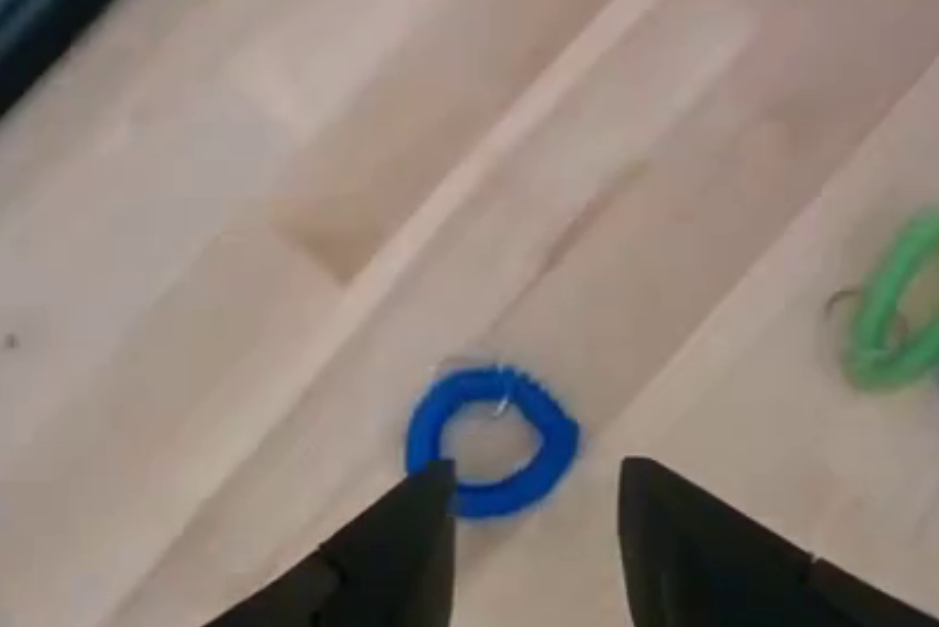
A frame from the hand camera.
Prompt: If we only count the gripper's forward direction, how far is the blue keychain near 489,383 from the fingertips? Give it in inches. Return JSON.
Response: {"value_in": 4.8}

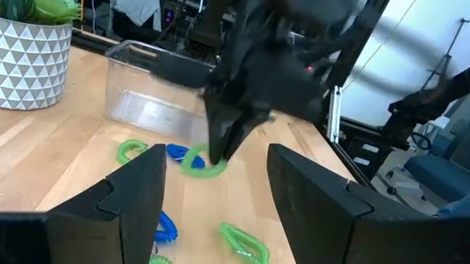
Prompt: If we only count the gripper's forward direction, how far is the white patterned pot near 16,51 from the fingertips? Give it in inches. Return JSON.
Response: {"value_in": 10.7}

